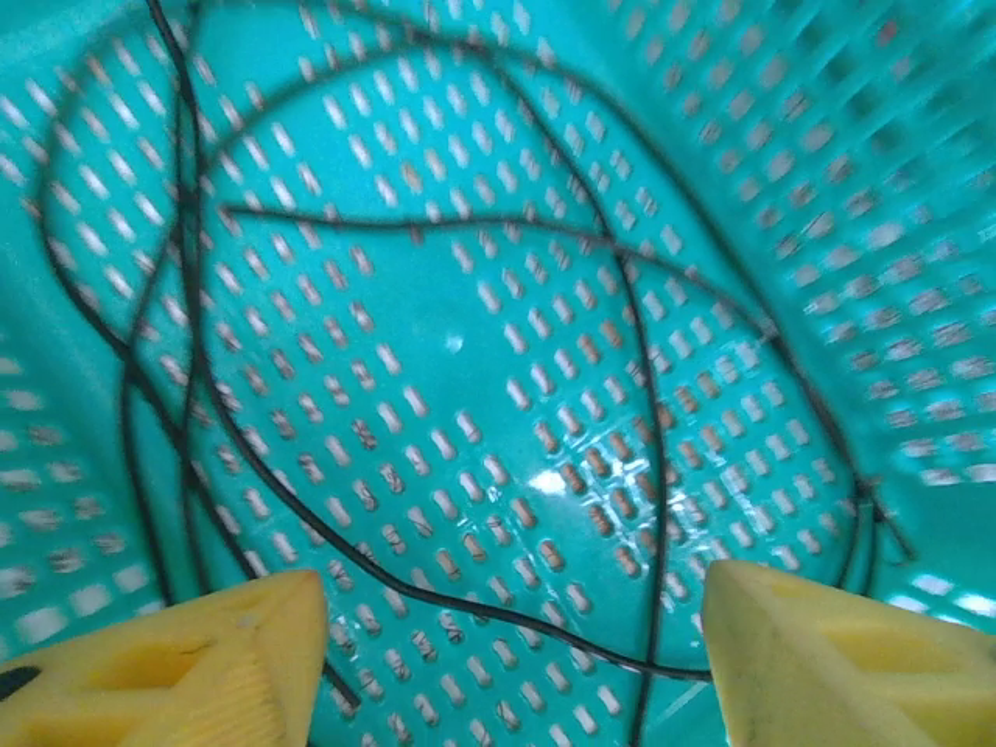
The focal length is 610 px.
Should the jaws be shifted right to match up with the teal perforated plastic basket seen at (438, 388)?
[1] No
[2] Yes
[1] No
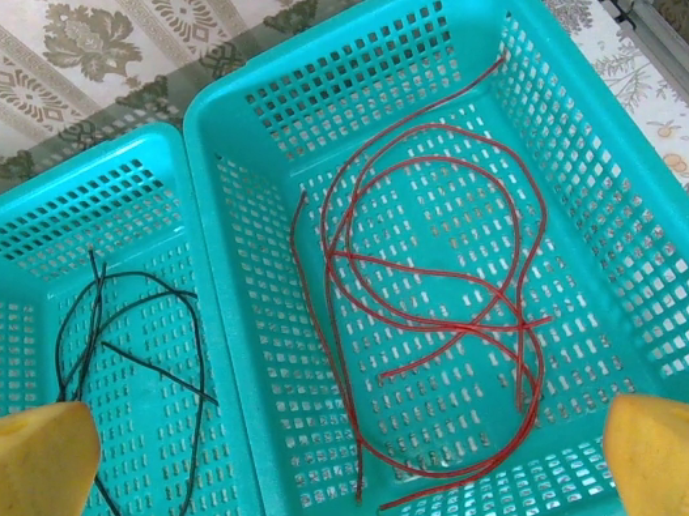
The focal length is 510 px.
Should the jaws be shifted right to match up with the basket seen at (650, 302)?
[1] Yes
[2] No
[1] Yes
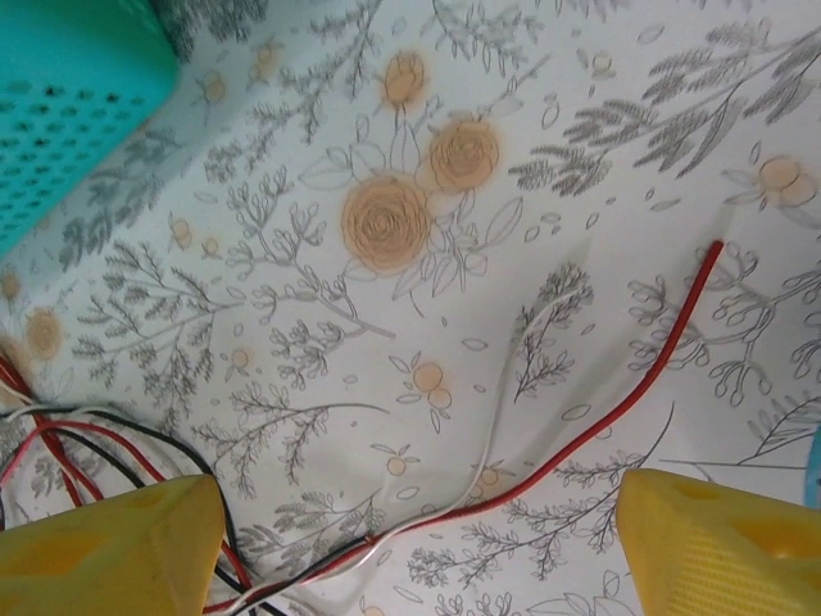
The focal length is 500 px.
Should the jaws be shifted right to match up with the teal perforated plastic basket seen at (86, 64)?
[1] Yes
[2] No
[2] No
